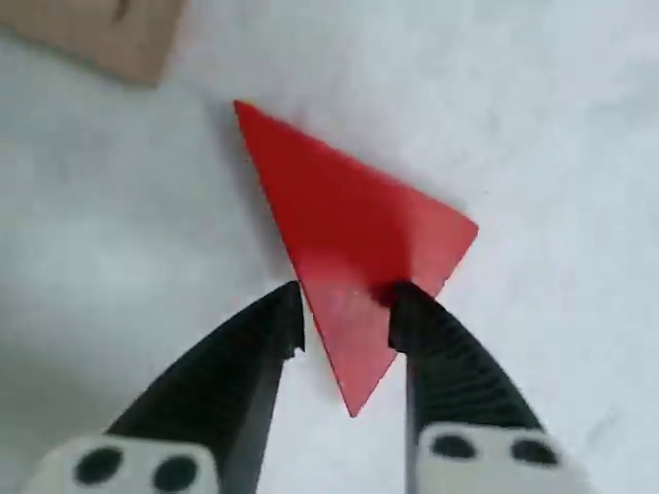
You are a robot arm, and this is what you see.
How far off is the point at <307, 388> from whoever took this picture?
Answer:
0.155 m
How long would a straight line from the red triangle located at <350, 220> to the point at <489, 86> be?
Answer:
0.052 m
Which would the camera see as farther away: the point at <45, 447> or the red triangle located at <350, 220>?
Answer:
The point at <45, 447>
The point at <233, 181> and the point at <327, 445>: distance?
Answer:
0.098 m
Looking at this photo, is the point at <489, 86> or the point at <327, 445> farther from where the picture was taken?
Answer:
The point at <327, 445>
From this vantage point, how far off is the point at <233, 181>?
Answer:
0.128 m
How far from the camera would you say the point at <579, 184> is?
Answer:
0.136 m
